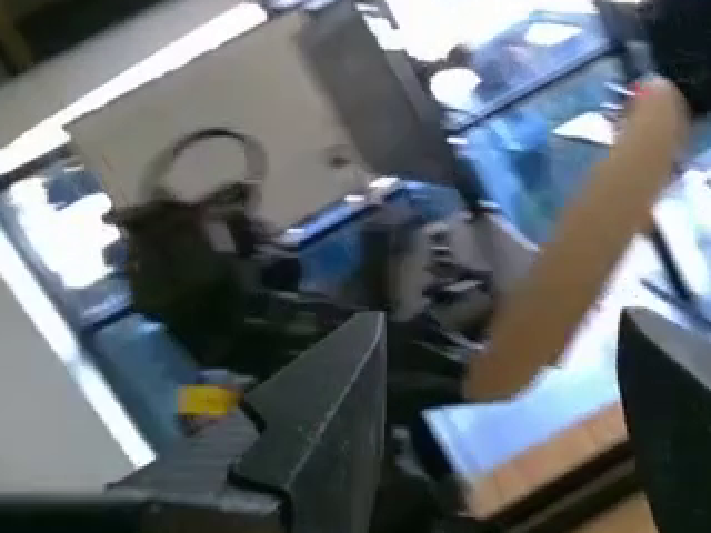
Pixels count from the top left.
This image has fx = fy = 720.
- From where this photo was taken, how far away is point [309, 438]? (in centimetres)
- 6.8 centimetres
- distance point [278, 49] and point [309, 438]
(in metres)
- 3.376 metres
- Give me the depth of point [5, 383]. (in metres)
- 3.355 metres
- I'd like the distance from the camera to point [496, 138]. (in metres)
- 3.489 metres
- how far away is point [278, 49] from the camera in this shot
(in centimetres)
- 327.4 centimetres
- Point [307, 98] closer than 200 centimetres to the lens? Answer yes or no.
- No
